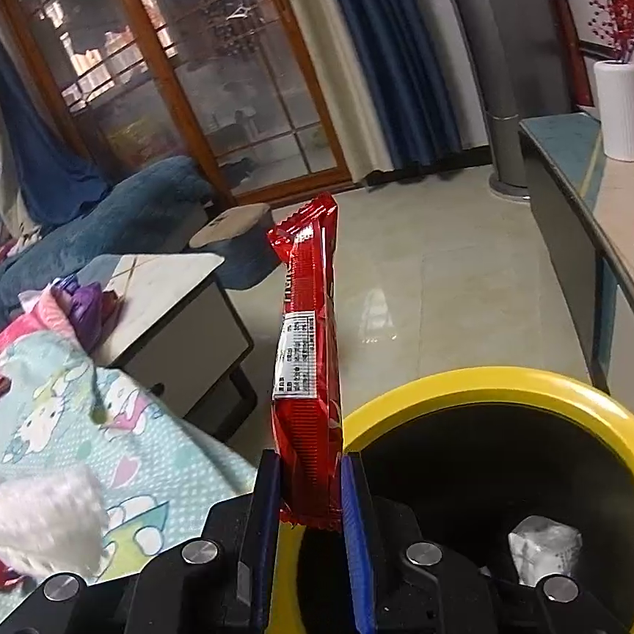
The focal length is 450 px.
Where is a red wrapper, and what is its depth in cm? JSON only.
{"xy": [307, 418], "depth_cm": 12.4}
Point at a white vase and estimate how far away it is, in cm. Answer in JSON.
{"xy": [617, 81], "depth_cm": 56.2}
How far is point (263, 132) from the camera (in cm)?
227.0
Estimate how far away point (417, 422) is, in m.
0.342
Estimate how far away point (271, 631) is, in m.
0.229
